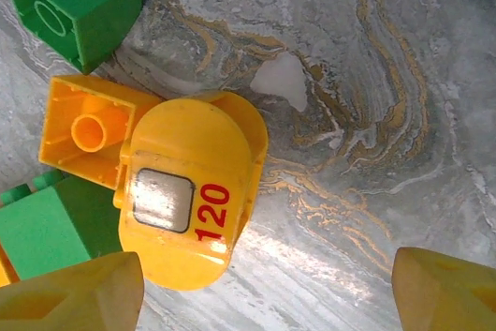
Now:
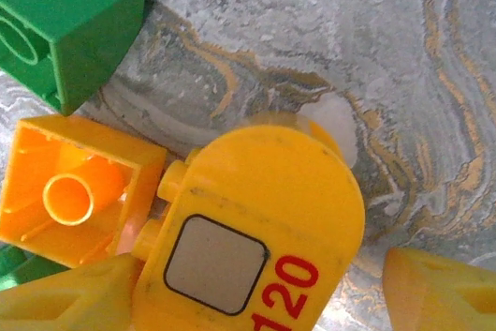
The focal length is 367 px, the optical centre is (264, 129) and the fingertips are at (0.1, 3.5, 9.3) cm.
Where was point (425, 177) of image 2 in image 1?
[360, 118]
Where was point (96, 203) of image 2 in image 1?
[108, 135]
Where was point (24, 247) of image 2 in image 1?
[61, 168]
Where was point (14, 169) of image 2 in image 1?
[51, 112]
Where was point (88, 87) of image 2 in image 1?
[103, 52]
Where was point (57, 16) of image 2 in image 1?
[78, 1]
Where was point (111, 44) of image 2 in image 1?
[120, 19]
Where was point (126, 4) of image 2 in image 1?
out of view
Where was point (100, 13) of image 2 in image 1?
out of view
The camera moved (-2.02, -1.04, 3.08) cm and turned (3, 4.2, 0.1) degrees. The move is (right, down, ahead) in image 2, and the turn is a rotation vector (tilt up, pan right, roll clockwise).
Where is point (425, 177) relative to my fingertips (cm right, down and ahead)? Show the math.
In image 1: (360, 118)
Lens distortion: small
With the camera's turn undone = (360, 118) rotated by (-3, -4.2, -0.1) degrees = (332, 137)
Disparity in x = 332 - 425 = -93 px
Pixels from centre = 332 - 264 = 68 px
Depth = (focal length * move right - pixels from centre * move ahead) / disparity = (367 * (-2.02) - 68 * 3.08) / (-93) = (-741.34 - 209.44) / (-93) = -950.78 / (-93) = 10.2 cm
Right of the camera = (x - centre x) * depth / focal length = (425 - 264) * 10.2 / 367 = 4.5 cm
Down from the camera = (y - centre y) * depth / focal length = (177 - 129) * 10.2 / 367 = 1.3 cm
From the fingertips = (right, down, depth) - fingertips = (4.5, 1.3, 10.2) - (0.1, 3.5, 9.3) = (4.4, -2.2, 0.9) cm
Between the fingers? no
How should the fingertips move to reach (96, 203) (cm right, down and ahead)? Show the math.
In image 1: (108, 135)
Lens distortion: small
With the camera's turn undone = (108, 135) rotated by (-3, -4.2, -0.1) degrees = (75, 155)
Disparity in y = 155 - 203 = -48 px
Pixels from centre = 155 - 129 = 26 px
Depth = (focal length * move down - pixels from centre * move ahead) / disparity = (367 * (-1.04) - 26 * 3.08) / (-48) = (-381.68 - 80.08) / (-48) = -461.76 / (-48) = 9.6 cm
Right of the camera = (x - centre x) * depth / focal length = (96 - 264) * 9.6 / 367 = -4.4 cm
Down from the camera = (y - centre y) * depth / focal length = (203 - 129) * 9.6 / 367 = 1.9 cm
From the fingertips = (right, down, depth) - fingertips = (-4.4, 1.9, 9.6) - (0.1, 3.5, 9.3) = (-4.5, -1.6, 0.3) cm
Between the fingers? maybe
